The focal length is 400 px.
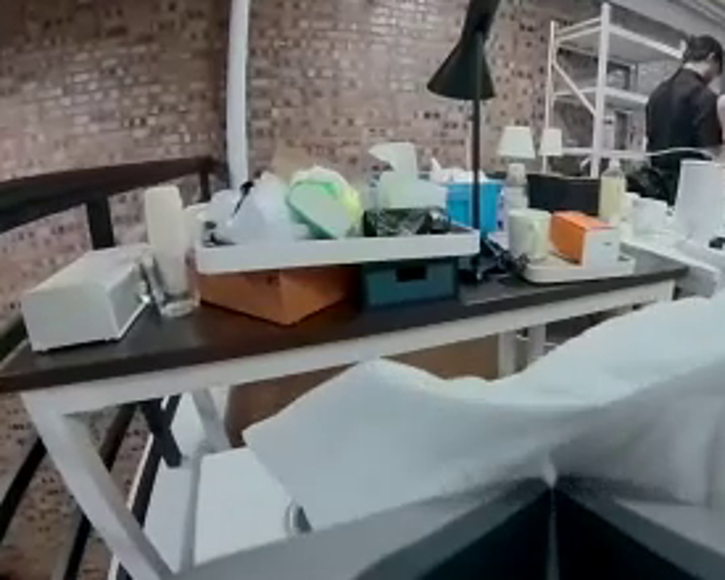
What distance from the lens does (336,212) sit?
0.567 metres

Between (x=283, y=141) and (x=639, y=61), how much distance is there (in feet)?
9.050

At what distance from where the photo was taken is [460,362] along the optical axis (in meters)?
1.837

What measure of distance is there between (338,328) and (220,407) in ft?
4.497

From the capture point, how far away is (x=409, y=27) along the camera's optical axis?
240.5cm

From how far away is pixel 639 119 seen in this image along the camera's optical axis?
95.74 inches

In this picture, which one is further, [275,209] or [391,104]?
[391,104]

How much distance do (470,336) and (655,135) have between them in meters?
1.584

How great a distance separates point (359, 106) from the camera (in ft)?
8.319

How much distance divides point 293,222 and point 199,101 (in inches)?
90.72

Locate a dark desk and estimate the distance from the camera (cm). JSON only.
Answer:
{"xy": [270, 341], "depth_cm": 55.7}

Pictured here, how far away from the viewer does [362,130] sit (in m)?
2.586

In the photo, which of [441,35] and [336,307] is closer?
[336,307]

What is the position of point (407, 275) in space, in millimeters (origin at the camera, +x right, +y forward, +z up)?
(64, 594, 21)

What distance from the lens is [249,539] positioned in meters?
0.241

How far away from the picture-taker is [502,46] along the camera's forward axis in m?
2.492

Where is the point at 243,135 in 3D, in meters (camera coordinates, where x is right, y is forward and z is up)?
(-0.720, 2.380, 0.868)

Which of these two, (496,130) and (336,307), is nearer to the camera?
(336,307)
